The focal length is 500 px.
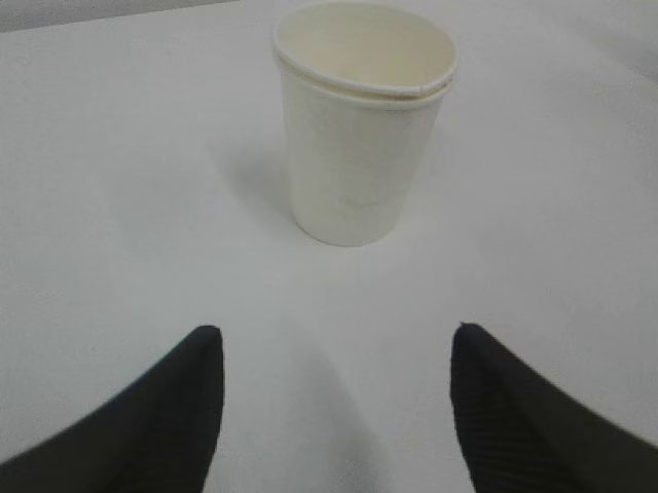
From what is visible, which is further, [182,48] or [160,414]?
[182,48]

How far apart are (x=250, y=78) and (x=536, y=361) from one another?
0.790 ft

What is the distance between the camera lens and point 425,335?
0.20 metres

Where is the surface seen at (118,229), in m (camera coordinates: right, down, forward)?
(-0.094, 0.000, 0.227)

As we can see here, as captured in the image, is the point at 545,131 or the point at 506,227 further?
the point at 545,131

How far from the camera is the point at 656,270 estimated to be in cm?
23.2

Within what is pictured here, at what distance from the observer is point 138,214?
0.773 feet

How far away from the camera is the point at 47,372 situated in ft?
0.58

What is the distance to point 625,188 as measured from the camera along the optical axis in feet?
0.91

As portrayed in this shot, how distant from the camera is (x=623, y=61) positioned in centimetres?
39.1

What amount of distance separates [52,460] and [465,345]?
3.06 inches

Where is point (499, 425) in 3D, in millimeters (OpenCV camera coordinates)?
(30, 34, 89)

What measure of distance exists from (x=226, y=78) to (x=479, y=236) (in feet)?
0.63

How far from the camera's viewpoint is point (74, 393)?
0.17 m

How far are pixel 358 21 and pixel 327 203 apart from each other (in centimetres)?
7.6

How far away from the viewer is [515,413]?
8.3 centimetres

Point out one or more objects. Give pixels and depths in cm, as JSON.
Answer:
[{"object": "paper cup", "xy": [360, 123], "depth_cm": 17.6}]
